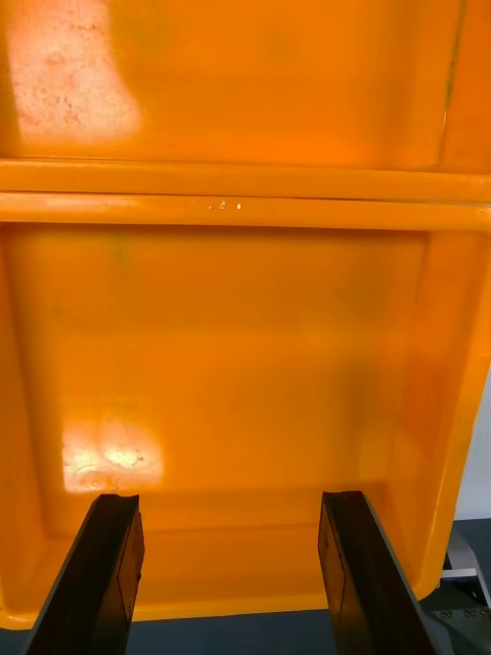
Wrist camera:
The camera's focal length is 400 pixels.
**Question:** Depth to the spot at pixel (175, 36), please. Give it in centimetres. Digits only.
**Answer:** 24.2

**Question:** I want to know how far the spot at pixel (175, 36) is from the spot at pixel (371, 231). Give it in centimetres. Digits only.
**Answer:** 18.0

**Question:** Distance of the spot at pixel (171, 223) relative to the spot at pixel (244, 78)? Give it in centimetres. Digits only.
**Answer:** 11.5

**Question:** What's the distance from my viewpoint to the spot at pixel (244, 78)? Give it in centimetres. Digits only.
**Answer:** 25.2

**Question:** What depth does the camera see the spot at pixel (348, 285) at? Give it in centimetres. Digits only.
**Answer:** 29.9

